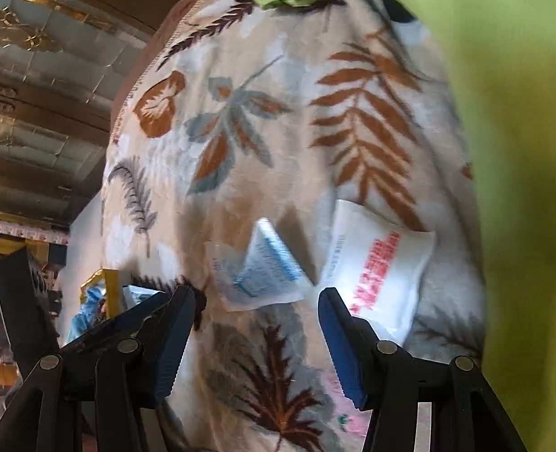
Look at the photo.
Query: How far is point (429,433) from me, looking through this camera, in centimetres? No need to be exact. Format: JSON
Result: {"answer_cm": 12}
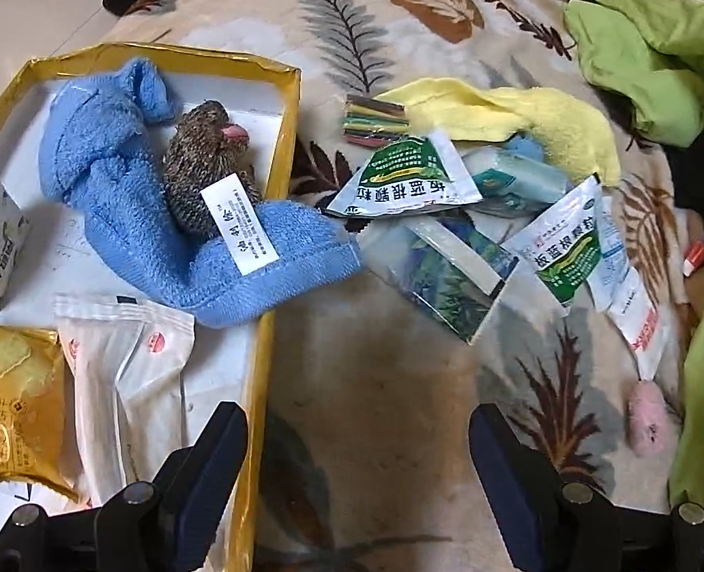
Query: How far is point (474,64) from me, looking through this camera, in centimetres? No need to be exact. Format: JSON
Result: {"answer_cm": 33}
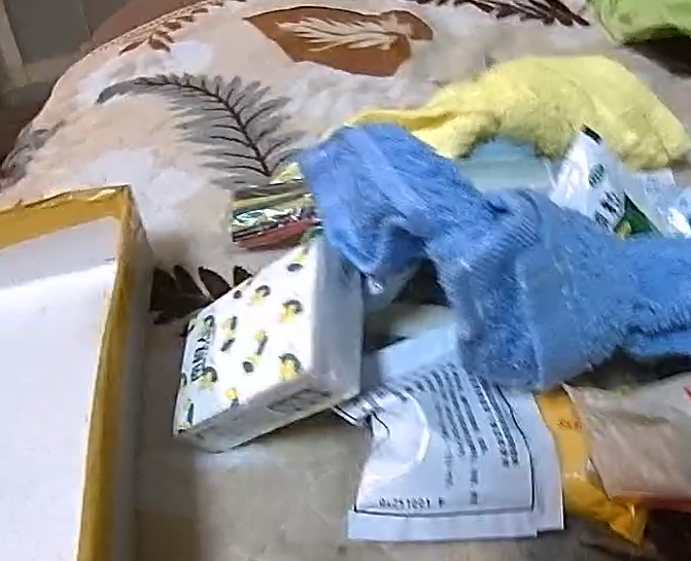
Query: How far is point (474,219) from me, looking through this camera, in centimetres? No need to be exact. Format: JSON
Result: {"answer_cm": 17}
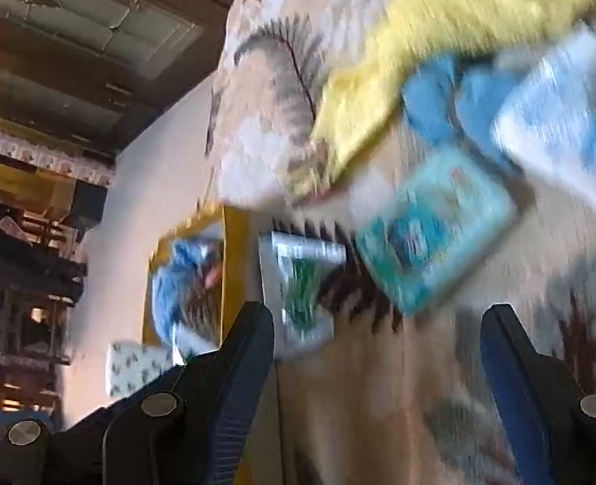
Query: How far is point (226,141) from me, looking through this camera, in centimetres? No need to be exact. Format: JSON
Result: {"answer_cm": 46}
